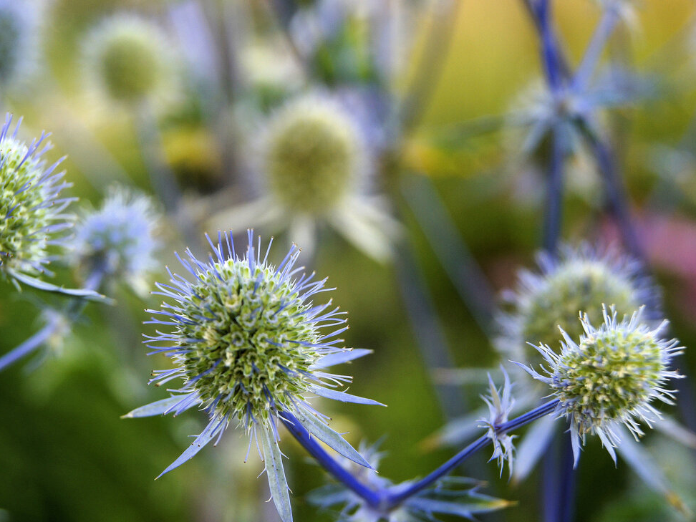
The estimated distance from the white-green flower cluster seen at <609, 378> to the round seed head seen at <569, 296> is 34 mm.
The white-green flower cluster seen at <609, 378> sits 91 mm from the camera.
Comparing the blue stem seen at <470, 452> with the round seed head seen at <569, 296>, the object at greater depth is the round seed head.
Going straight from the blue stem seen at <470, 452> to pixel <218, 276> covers 34 mm.
